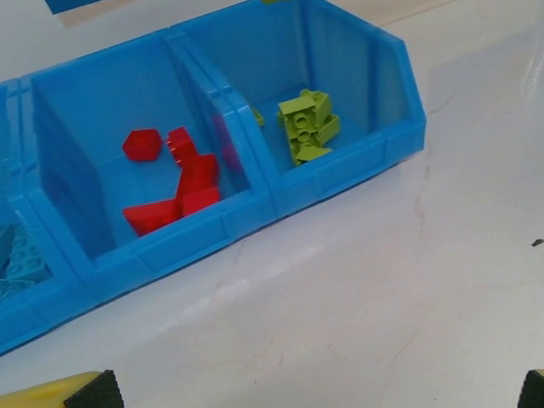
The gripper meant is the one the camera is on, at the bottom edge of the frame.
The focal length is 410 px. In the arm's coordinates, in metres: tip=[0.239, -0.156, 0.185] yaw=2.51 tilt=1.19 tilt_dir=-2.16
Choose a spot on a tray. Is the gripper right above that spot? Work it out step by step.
Tray: pixel (320, 180)
Going straight down, the gripper lands: below the picture
Offset right in the picture ≈ -0.008 m
Offset up in the picture ≈ 0.227 m
Picture right, in the arm's axes = (cos(yaw), sin(yaw)) = (cos(2.51), sin(2.51)) = (-0.807, 0.590)
Picture up, in the arm's axes = (-sin(yaw), cos(yaw)) = (-0.590, -0.807)
Move = offset right * picture right + offset up * picture up = -0.008 * (-0.807, 0.590) + 0.227 * (-0.590, -0.807) = (-0.127, -0.188) m
Goal = tip + move = (0.239, -0.156) + (-0.127, -0.188) = (0.112, -0.344) m
Distance to move = sqrt((-0.127)^2 + (-0.188)^2) = 0.227 m
Lined up (within 0.02 m)? 0.227 >= 0.02, so no
